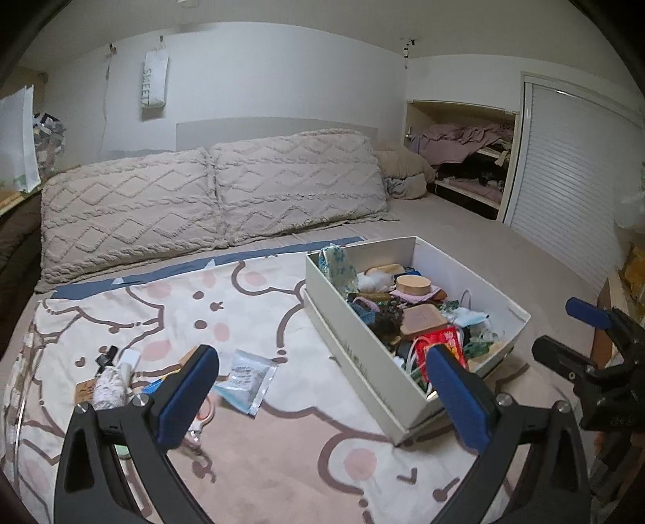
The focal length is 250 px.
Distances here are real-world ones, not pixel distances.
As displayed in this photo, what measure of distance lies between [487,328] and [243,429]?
40.6 centimetres

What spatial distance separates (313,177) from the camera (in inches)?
33.31

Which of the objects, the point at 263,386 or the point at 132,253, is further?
the point at 132,253

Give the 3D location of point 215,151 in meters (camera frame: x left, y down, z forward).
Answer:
(0.383, -0.453, 0.758)

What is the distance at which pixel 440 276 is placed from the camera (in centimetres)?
46.4

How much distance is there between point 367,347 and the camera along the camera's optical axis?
28.1 cm

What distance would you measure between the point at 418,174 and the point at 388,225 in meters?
0.559

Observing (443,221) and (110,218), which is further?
(443,221)

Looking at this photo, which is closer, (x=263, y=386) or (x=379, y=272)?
(x=263, y=386)

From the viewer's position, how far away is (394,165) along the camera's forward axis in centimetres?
116.3

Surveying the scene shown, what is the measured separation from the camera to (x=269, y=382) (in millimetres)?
323

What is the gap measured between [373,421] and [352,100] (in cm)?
153.0

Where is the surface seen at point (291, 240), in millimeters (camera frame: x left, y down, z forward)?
(91, -113, 762)

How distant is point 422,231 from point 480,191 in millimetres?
654

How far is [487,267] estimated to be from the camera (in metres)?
0.670

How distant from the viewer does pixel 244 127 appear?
103.1 cm

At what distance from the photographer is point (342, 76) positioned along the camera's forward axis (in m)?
1.075
